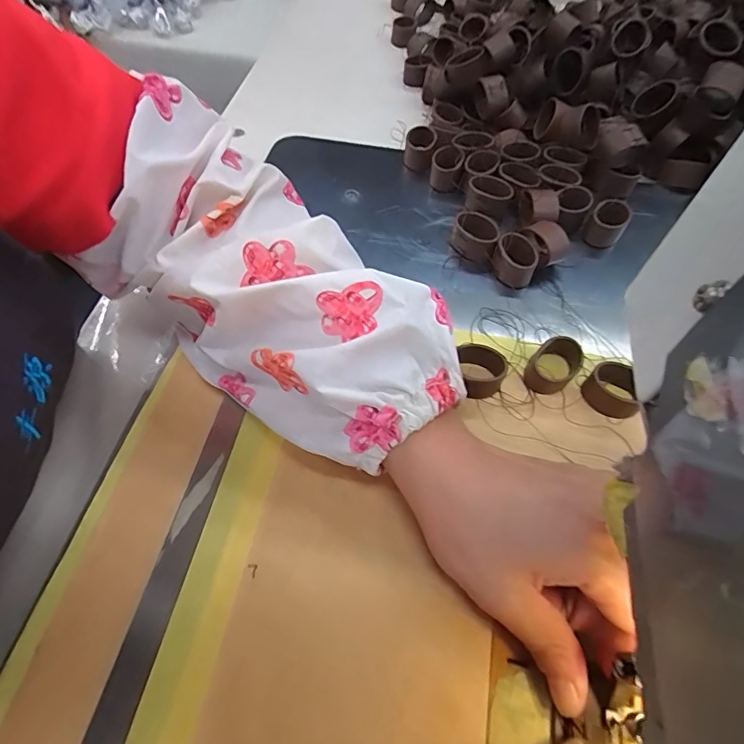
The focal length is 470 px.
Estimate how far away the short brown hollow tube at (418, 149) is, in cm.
37.5
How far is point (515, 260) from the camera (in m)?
0.29
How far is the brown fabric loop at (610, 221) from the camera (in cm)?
32.8
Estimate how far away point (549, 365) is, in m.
0.26
